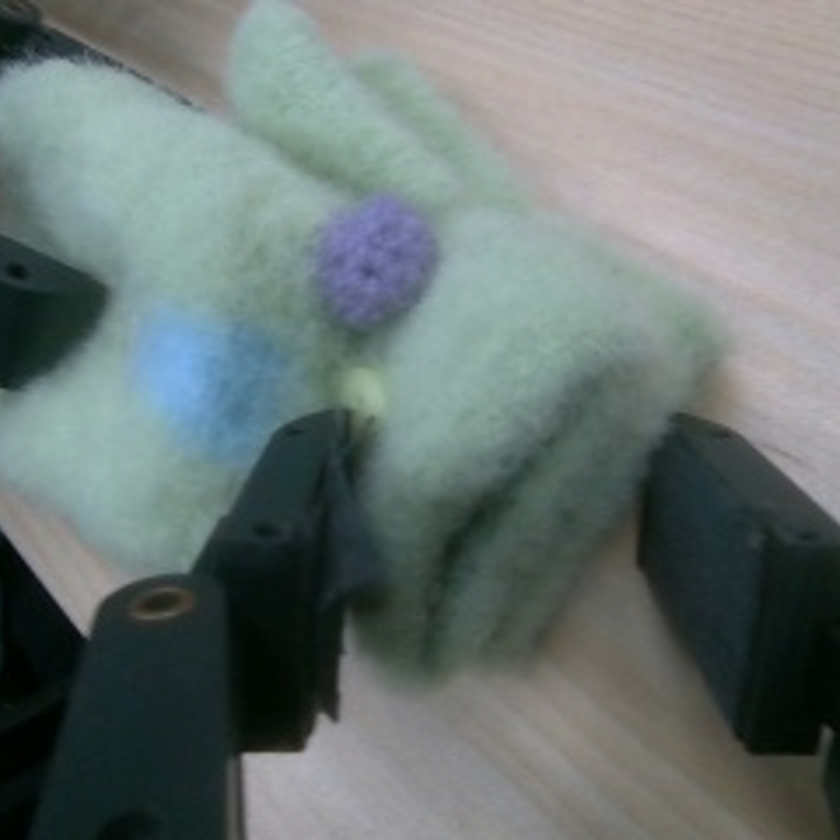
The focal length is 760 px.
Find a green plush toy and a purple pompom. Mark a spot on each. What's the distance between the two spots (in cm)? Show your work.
Green plush toy: pixel (320, 246), depth ≈ 9.7 cm
Purple pompom: pixel (376, 246), depth ≈ 9.6 cm
Offset across the image ≈ 0.7 cm
Depth offset = 9.7 − 9.6 = 0.1 cm
Distance = √(offset across the image² + depth offset²) = √(0.7² + 0.1²) = 0.7 cm
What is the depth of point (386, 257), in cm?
9.5
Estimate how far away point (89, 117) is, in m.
0.12
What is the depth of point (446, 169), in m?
0.11
